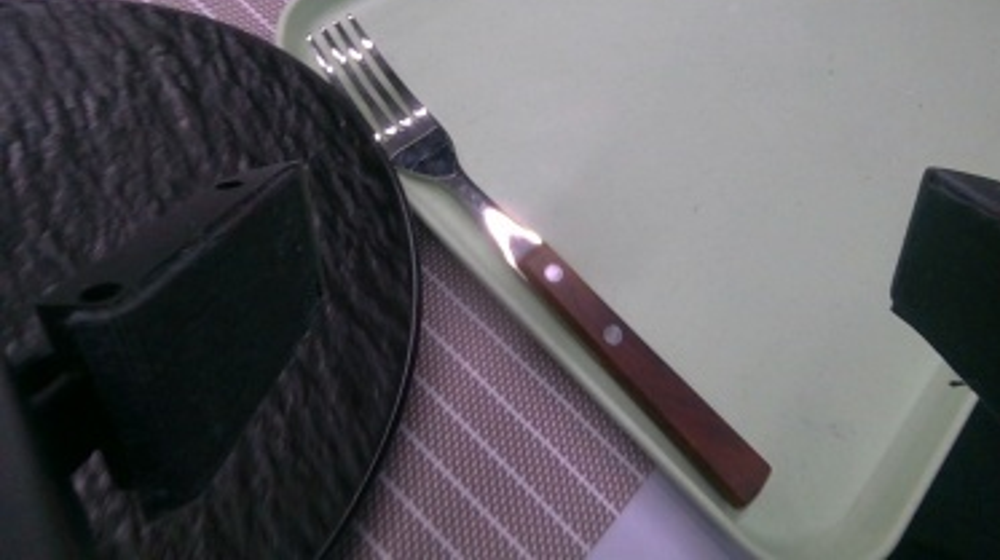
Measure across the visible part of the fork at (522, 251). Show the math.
Physical size: about 21.8 cm
Edge pixels: (320, 33), (752, 499)
Size in the image = sqrt((752 - 320)^2 + (499 - 33)^2) = 635 px
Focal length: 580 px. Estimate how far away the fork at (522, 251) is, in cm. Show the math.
Distance = focal length * physical size / size in the image = 580 * 21.8 / 635 = 19.9 cm
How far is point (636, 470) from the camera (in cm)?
17.5
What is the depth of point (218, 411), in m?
0.066
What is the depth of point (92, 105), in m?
0.182
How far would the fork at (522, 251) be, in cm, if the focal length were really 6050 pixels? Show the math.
Distance = focal length * physical size / size in the image = 6050 * 21.8 / 635 = 207.7 cm
